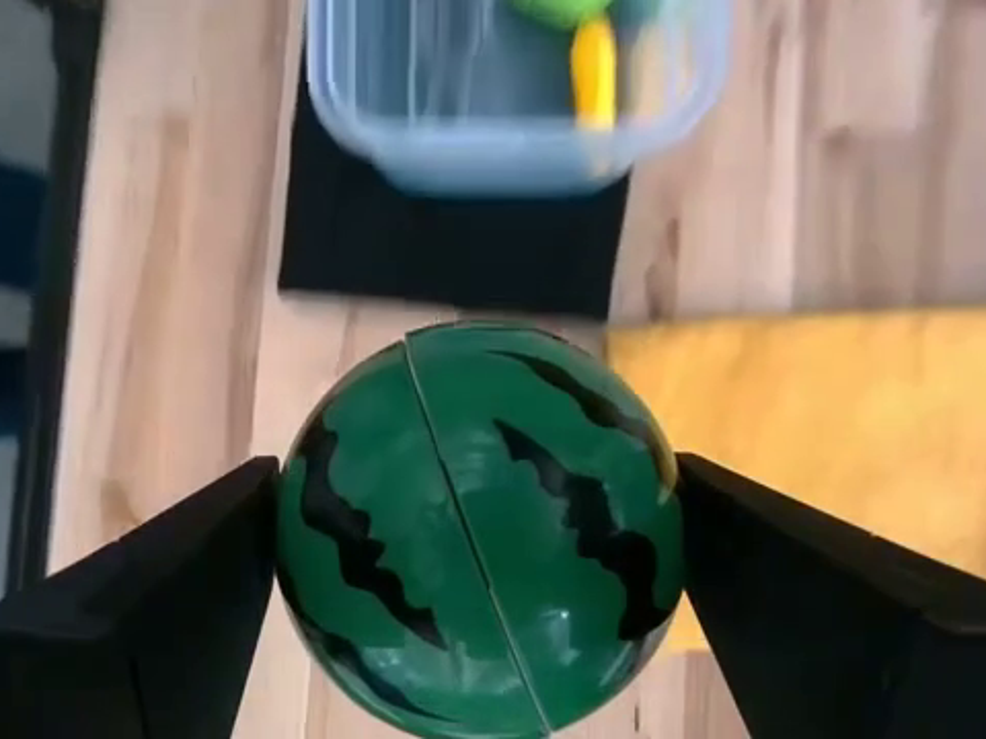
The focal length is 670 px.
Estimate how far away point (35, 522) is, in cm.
29.9
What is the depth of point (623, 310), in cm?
27.3
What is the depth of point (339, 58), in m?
0.209
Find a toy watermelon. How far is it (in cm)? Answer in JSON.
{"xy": [479, 522], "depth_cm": 7.9}
